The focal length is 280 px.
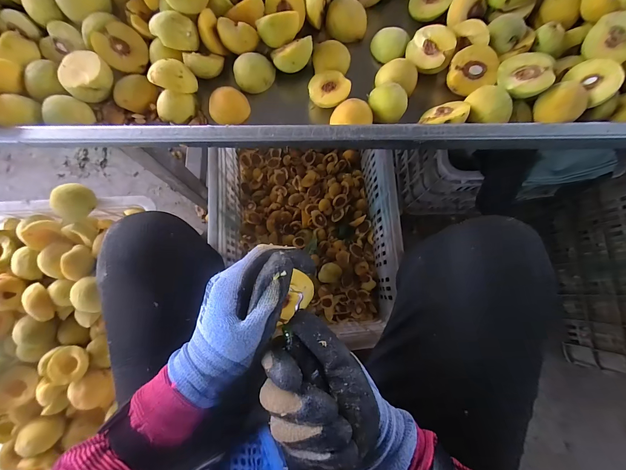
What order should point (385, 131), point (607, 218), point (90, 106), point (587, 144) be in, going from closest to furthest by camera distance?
point (385, 131) → point (90, 106) → point (587, 144) → point (607, 218)

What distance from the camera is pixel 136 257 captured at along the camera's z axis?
30.6 centimetres

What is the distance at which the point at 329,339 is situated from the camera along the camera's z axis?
0.223 metres

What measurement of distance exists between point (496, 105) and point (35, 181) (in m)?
1.109

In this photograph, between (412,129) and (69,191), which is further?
(69,191)

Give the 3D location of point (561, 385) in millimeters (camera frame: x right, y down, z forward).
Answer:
(616, 373, 695)

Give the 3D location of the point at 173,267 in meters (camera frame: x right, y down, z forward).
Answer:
(-0.158, 0.037, 0.320)

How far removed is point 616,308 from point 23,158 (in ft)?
5.074

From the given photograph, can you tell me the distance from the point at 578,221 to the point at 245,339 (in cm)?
84.0

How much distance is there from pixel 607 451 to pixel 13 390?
130.6 cm

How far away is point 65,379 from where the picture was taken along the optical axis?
482mm

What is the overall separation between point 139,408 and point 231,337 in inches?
3.41

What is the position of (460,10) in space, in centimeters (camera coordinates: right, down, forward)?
(21.2, -32.3, 40.4)

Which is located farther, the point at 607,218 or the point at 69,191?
the point at 607,218

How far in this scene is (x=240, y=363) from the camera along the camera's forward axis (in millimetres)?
222

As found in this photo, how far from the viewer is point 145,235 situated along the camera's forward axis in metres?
0.316

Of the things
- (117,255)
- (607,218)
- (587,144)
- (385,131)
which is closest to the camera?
(117,255)

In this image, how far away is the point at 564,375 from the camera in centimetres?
70.8

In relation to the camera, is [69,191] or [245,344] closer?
[245,344]

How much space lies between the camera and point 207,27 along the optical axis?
0.388 metres

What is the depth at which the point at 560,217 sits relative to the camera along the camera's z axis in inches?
28.45

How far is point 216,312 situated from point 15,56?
0.471 m

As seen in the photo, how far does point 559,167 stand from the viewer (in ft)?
1.584
